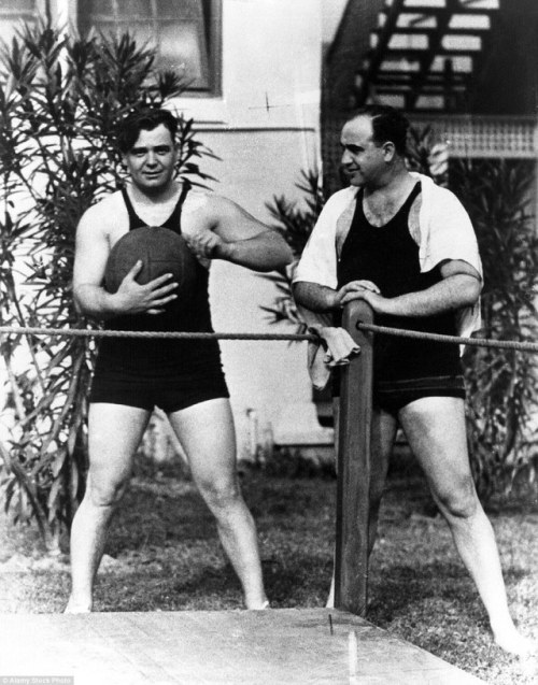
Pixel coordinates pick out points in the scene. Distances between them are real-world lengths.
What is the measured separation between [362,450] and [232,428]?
497 millimetres

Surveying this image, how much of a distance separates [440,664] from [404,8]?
812 cm

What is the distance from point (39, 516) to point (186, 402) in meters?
1.99

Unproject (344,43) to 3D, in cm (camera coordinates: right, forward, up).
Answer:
(53, 909, 208)

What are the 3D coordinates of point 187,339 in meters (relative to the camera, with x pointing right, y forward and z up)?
(-0.26, 4.15, 0.01)

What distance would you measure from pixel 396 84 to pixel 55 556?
587cm

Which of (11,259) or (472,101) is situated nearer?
(11,259)

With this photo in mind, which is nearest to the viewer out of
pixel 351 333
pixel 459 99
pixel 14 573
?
pixel 351 333

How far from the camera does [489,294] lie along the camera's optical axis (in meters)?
6.90

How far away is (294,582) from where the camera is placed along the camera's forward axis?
5.33m

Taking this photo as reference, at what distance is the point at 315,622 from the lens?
3355mm

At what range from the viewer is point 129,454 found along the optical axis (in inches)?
161

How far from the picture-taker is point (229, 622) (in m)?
3.32

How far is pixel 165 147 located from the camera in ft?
13.8

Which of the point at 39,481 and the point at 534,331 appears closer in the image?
the point at 39,481

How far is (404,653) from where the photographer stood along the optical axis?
9.87 ft

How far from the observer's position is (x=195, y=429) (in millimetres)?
4090

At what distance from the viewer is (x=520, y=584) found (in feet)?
17.6

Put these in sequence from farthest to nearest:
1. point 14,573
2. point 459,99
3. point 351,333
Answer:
point 459,99 → point 14,573 → point 351,333

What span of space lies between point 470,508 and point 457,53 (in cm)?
727

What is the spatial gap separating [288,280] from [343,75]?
349cm

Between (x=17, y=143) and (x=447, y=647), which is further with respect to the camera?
(x=17, y=143)

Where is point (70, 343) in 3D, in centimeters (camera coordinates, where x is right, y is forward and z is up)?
(-85, 562, 0)
